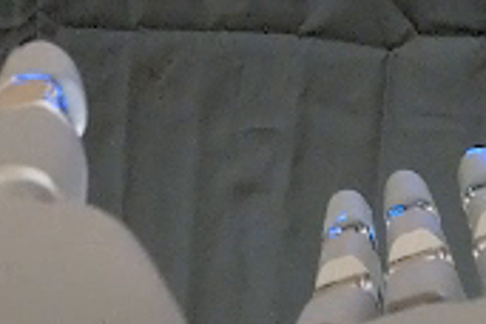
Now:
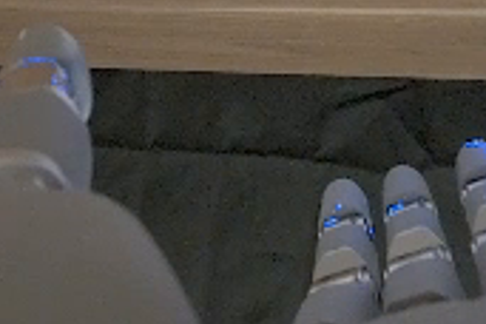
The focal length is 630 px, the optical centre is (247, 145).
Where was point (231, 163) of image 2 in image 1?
[216, 40]
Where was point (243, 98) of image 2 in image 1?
out of view
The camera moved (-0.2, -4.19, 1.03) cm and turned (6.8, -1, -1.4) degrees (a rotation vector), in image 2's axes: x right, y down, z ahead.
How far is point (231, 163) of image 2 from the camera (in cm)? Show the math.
In image 1: (216, 40)
Lens distortion: small, but non-square pixels can throw off triangulation
Depth by eye ≈ 68.8 cm
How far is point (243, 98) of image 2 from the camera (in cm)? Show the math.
In image 1: out of view, so can't triangulate
Depth by eye ≈ 68.4 cm
